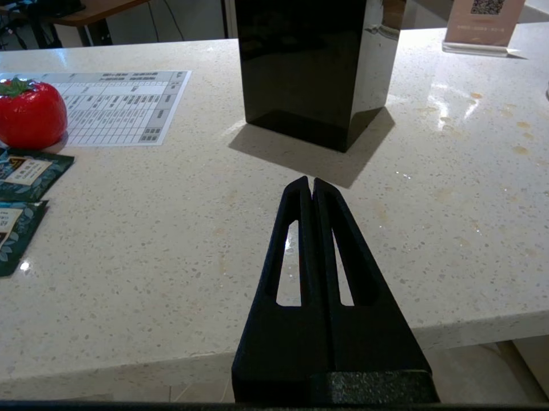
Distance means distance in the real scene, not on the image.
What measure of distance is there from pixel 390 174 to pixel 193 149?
218 mm

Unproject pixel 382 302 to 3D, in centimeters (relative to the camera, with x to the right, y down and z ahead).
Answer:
(2.5, 2.2, 8.5)

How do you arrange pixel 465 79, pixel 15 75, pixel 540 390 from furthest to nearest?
pixel 540 390
pixel 15 75
pixel 465 79

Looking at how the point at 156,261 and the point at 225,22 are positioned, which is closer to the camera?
the point at 156,261

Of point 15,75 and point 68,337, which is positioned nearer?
point 68,337

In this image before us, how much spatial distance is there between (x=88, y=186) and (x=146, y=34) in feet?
4.625

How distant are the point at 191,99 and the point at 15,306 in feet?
1.110

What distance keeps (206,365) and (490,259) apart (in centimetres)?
23.3

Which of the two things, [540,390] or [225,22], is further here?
[225,22]

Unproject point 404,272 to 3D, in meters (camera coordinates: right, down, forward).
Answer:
(0.101, 0.053, 0.288)

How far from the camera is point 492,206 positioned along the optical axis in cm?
34.2

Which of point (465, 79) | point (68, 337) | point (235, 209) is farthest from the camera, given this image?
point (465, 79)

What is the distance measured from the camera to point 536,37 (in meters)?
0.677

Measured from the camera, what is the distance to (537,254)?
11.75 inches

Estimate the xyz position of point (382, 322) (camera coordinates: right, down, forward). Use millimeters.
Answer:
(23, 25, 80)

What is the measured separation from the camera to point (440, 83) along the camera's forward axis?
1.775 feet

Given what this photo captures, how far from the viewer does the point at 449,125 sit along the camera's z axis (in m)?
0.453

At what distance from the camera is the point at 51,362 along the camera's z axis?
0.243 m

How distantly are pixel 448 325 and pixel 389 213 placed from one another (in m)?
0.114

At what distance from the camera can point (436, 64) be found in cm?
59.5

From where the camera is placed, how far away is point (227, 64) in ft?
1.991

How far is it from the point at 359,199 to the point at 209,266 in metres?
0.154

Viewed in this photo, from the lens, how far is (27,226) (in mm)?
334
